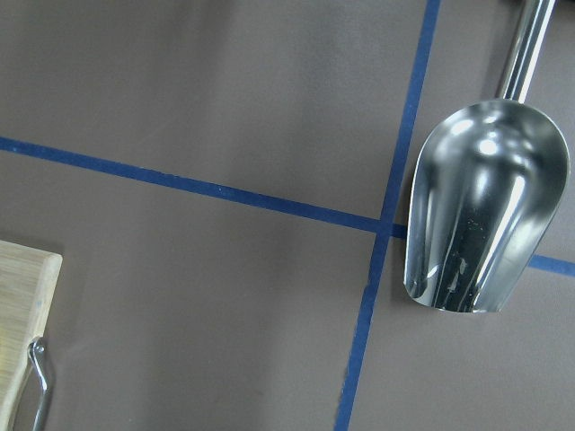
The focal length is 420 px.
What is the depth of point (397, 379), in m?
0.305
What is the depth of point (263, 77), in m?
0.321
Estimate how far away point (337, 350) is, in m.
0.307
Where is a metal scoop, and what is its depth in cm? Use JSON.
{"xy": [485, 202], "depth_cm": 28.5}
